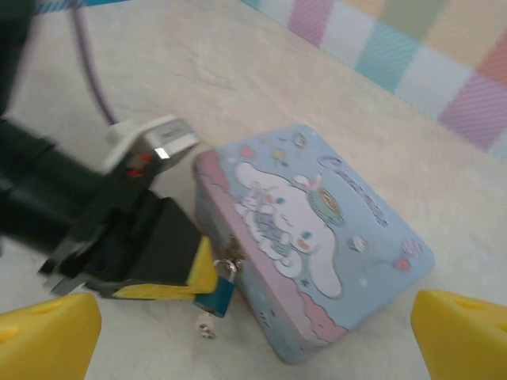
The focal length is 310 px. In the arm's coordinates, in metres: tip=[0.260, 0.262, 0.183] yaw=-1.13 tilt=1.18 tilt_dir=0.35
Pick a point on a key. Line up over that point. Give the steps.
Key: pixel (208, 327)
Spot straight below the gripper: below the picture
Error right in the picture ≈ -0.004 m
Error up in the picture ≈ 0.041 m
Picture right, in the arm's axes = (cos(yaw), sin(yaw)) = (cos(-1.13), sin(-1.13)) = (0.427, -0.904)
Picture up, in the arm's axes = (-sin(yaw), cos(yaw)) = (0.904, 0.427)
Move = error right × picture right + error up × picture up = -0.004 × (0.427, -0.904) + 0.041 × (0.904, 0.427) = (0.035, 0.021) m
Goal = tip + move = (0.260, 0.262) + (0.035, 0.021) = (0.295, 0.283) m
Length of the move = √(0.035² + 0.021²) = 0.041 m
Lined up before the move (within 0.02 m)? 0.041 ≥ 0.02, so no
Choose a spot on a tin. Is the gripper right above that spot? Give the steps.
Tin: pixel (317, 238)
Spot straight below the gripper: below the picture
Error right in the picture ≈ 0.066 m
Error up in the picture ≈ 0.088 m
Picture right, in the arm's axes = (cos(yaw), sin(yaw)) = (cos(-1.13), sin(-1.13)) = (0.427, -0.904)
Picture up, in the arm's axes = (-sin(yaw), cos(yaw)) = (0.904, 0.427)
Move = error right × picture right + error up × picture up = 0.066 × (0.427, -0.904) + 0.088 × (0.904, 0.427) = (0.108, -0.022) m
Goal = tip + move = (0.260, 0.262) + (0.108, -0.022) = (0.368, 0.240) m
Length of the move = √(0.108² + (-0.022)²) = 0.110 m
Lined up (within 0.02 m)? 0.110 ≥ 0.02, so no
